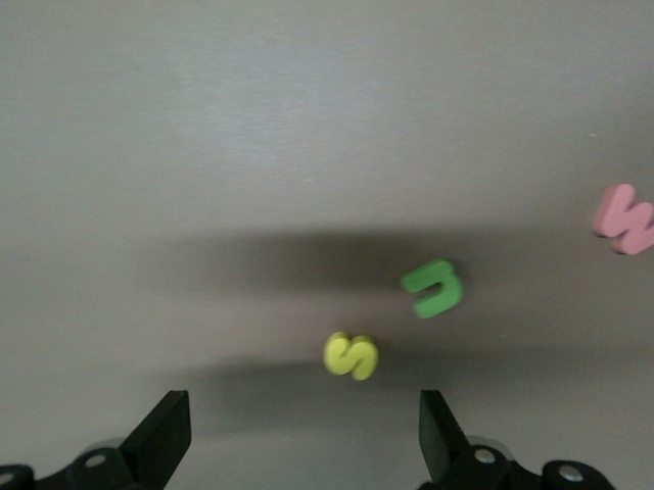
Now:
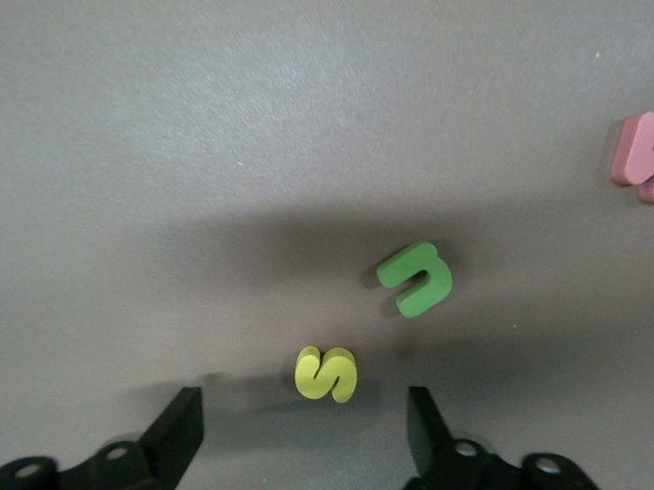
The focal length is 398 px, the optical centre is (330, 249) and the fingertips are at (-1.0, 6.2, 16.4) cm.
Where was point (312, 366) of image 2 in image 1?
[340, 348]
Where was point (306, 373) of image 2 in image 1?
[333, 353]
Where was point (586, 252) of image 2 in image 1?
[568, 284]
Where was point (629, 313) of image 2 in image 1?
[600, 337]
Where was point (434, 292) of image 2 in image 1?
[446, 301]
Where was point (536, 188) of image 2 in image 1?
[534, 229]
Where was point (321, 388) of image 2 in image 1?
[345, 366]
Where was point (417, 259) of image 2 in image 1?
[435, 273]
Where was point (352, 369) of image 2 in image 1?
[373, 352]
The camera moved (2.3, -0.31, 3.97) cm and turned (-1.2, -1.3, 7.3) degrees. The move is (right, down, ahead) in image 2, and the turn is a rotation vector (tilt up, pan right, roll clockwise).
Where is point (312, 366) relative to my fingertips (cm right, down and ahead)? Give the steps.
Same point in image 1: (340, 348)
Lens distortion: small
With the camera's turn undone = (340, 348) rotated by (1.2, 1.3, -7.3) degrees = (361, 337)
Disparity in x = 361 - 312 = 49 px
Pixels from centre = 361 - 330 = 31 px
Depth = (focal length * move right - pixels from centre * move ahead) / disparity = (398 * 2.3 - 31 * 3.97) / 49 = (915.4 - 123.07) / 49 = 792.33 / 49 = 16.2 cm
Right of the camera = (x - centre x) * depth / focal length = (312 - 330) * 16.2 / 398 = -0.7 cm
Down from the camera = (y - centre y) * depth / focal length = (366 - 249) * 16.2 / 398 = 4.8 cm
Offset = (right, down, depth) - fingertips = (-0.7, 4.8, 16.2) - (-1.0, 6.2, 16.4) = (0.3, -1.4, -0.2) cm
Between the fingers? maybe
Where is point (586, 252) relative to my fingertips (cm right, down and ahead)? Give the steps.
Same point in image 1: (568, 284)
Lens distortion: small
With the camera's turn undone = (568, 284) rotated by (1.2, 1.3, -7.3) degrees = (582, 245)
Disparity in y = 245 - 252 = -7 px, too small to triangulate
Estimated depth ≈ 15.7 cm
Right of the camera = (x - centre x) * depth / focal length = (586 - 330) * 15.7 / 398 = 10.1 cm
Down from the camera = (y - centre y) * depth / focal length = (252 - 249) * 15.7 / 398 = 0.1 cm
Offset = (right, down, depth) - fingertips = (10.1, 0.1, 15.7) - (-1.0, 6.2, 16.4) = (11.1, -6.1, -0.7) cm
Between the fingers? no
